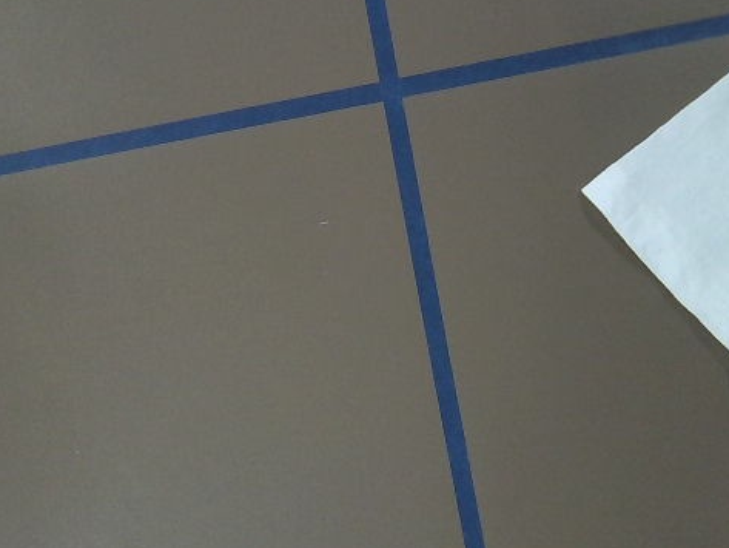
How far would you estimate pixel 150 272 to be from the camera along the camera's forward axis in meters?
0.370

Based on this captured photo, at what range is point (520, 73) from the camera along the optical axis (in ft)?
1.163

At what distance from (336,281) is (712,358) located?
193mm

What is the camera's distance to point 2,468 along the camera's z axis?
1.248ft

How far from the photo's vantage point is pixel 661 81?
13.88 inches

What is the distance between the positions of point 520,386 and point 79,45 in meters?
0.284

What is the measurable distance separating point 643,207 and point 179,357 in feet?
0.810

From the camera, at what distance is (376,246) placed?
0.364 meters

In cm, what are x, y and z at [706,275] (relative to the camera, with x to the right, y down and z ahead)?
(17.1, 0.1, 35.8)

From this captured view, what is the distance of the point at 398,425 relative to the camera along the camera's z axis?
37.0 cm

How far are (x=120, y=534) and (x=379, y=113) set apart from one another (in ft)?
0.839

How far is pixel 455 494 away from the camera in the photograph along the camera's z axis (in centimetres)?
37.2

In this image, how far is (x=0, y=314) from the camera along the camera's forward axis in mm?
374

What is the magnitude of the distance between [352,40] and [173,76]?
93mm

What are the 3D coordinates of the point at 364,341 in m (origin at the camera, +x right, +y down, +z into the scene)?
(0.000, 0.035, 0.368)

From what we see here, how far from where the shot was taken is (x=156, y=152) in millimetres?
365

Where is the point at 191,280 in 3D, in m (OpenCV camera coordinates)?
(-0.089, 0.003, 0.369)

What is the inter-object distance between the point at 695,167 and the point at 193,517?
1.020ft
